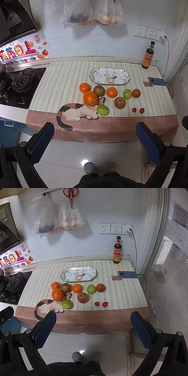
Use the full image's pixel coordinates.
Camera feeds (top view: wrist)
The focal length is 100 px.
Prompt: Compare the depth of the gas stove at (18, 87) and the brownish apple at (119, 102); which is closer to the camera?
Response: brownish apple

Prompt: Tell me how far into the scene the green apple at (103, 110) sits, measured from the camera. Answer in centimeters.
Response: 49.2

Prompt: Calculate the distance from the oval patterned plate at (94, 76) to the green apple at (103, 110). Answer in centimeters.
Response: 27.5

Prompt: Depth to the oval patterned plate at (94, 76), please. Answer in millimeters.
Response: 674

